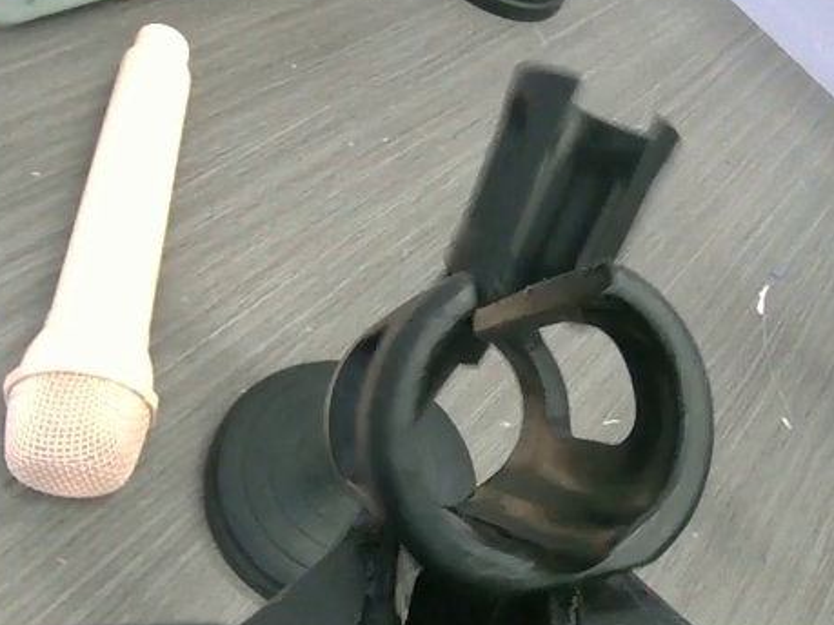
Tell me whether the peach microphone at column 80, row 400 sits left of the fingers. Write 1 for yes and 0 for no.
1
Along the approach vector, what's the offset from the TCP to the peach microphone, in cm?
8.8
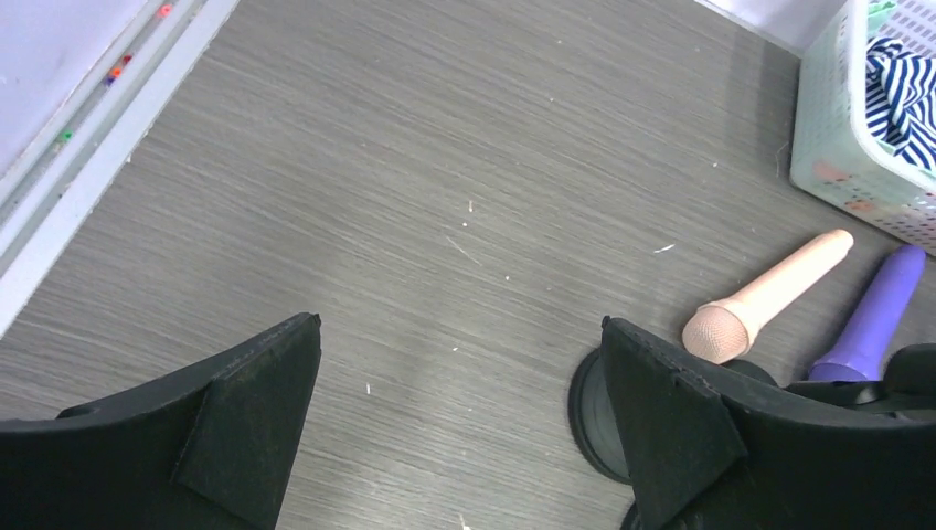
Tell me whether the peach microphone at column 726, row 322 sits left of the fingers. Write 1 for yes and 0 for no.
0
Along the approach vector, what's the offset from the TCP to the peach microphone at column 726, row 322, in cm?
12.9
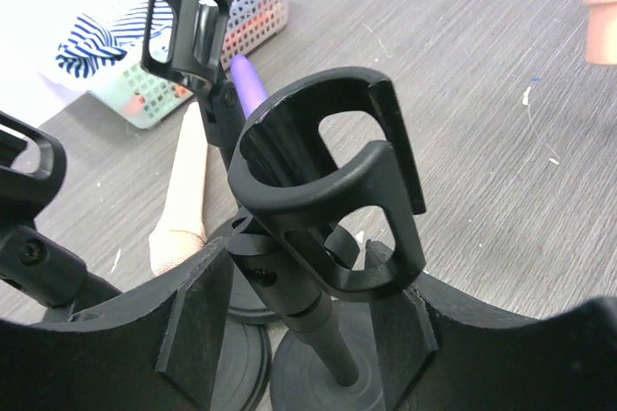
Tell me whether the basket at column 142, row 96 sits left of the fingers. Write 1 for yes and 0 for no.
1
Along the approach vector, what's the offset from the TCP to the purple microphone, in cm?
31.1
